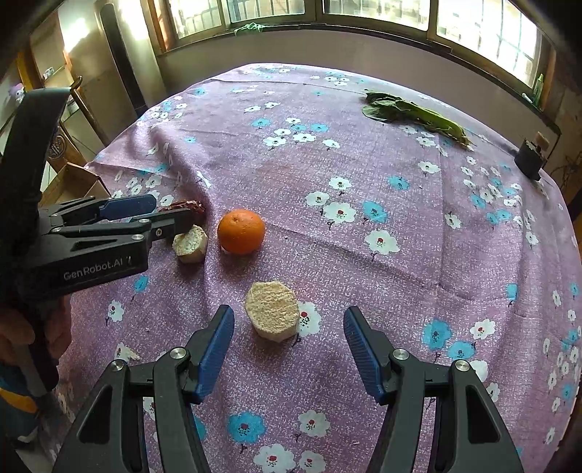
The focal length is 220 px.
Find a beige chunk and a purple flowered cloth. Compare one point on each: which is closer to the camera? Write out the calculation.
Beige chunk: pixel (271, 307), depth ≈ 12.3 cm
Purple flowered cloth: pixel (455, 255), depth ≈ 15.1 cm
Compare the depths: 12.3 < 15.1
Closer: beige chunk
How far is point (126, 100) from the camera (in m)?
1.145
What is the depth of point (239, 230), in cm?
14.9
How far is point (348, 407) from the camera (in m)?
0.109
